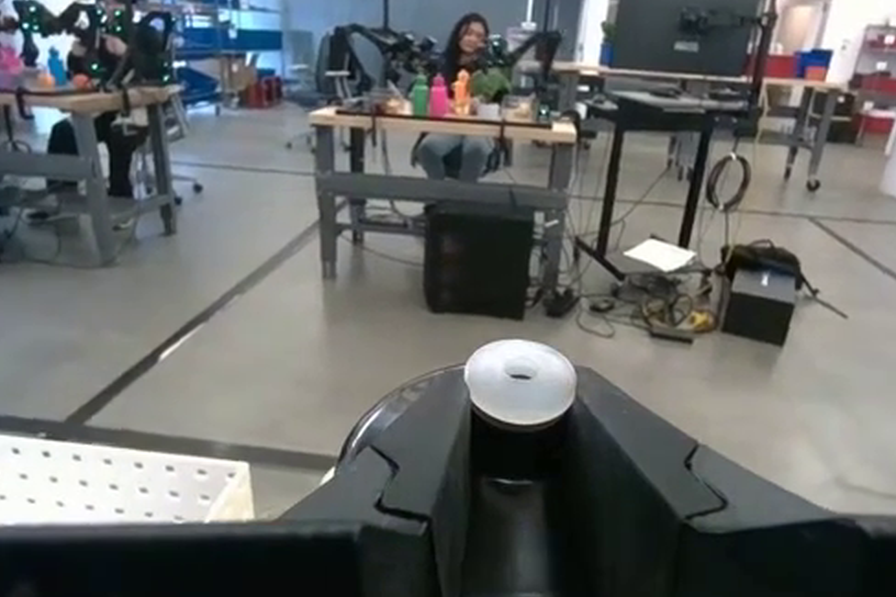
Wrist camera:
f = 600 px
Question: Teleop here, how wide is the white cap at pixel (520, 382) so I can set the jaws (cm)?
Answer: About 1.8 centimetres.

